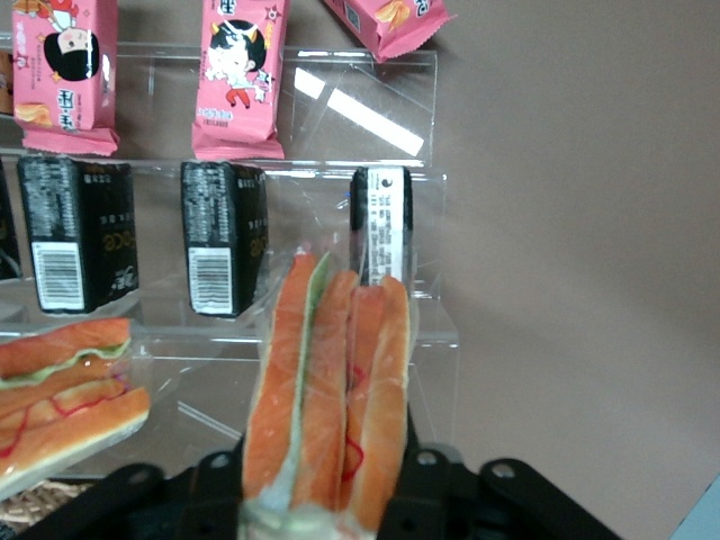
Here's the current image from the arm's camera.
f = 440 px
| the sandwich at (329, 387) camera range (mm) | 122 |
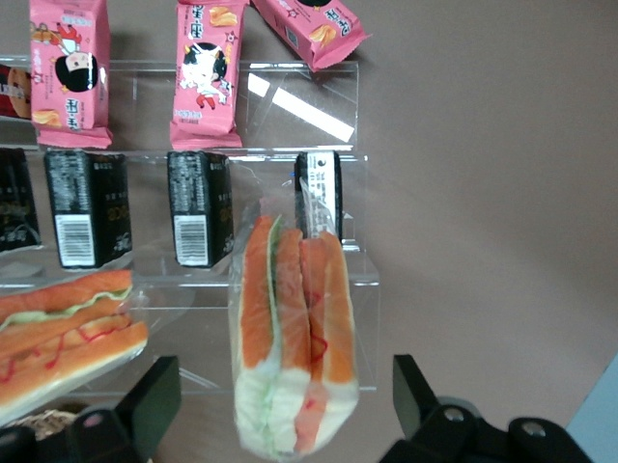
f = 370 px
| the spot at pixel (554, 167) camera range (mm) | 375 |
